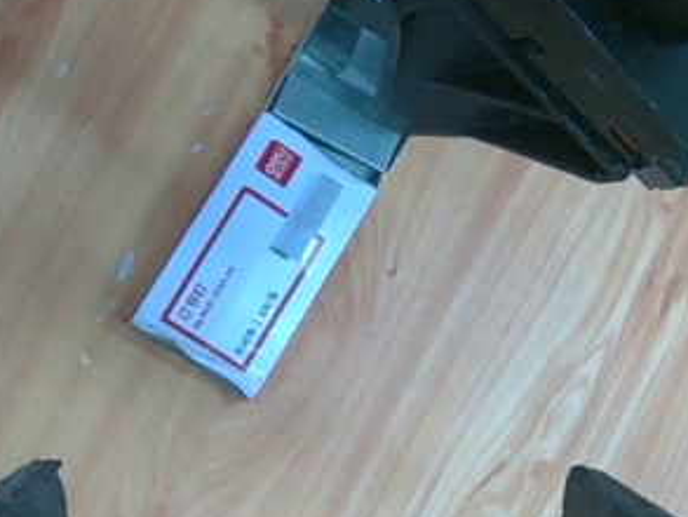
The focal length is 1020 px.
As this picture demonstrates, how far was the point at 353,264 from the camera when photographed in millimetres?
294

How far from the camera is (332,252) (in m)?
0.28

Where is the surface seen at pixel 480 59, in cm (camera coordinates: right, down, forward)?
(3.0, -4.3, 23.2)

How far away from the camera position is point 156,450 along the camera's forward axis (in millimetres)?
271

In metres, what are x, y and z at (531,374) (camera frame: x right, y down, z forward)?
(0.057, 0.036, 0.308)

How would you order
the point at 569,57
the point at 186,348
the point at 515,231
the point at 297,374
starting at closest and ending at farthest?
the point at 569,57
the point at 186,348
the point at 297,374
the point at 515,231

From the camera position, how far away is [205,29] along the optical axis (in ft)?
0.94

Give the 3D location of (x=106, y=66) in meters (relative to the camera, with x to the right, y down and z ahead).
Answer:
(-0.064, -0.051, 0.277)

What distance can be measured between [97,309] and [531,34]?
143mm

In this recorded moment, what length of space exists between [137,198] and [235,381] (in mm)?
56

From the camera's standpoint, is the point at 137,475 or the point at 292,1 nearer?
the point at 137,475

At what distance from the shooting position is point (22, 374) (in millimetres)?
262

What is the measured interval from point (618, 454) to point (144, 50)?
0.19 meters

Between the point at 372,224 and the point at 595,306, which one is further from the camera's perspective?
the point at 595,306

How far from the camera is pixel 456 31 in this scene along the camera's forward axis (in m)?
0.23

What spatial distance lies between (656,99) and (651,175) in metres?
0.02

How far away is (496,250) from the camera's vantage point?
30.8 centimetres

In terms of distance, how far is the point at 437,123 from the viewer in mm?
267

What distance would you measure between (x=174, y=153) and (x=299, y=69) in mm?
41

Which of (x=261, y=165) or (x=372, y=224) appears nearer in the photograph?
(x=261, y=165)

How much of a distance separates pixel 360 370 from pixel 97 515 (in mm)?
84

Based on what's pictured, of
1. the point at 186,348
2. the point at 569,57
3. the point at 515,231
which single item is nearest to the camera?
the point at 569,57

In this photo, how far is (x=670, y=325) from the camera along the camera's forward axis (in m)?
0.33
